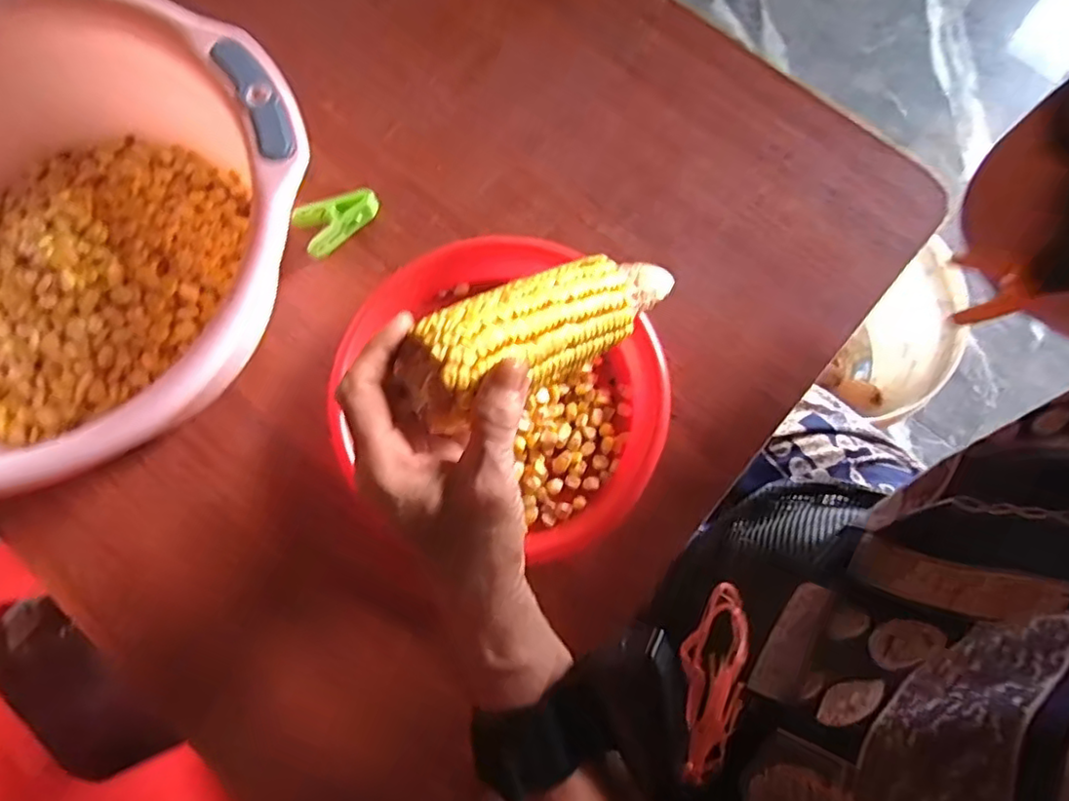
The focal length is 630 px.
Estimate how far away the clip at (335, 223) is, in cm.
44.0
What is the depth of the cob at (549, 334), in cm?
30.8
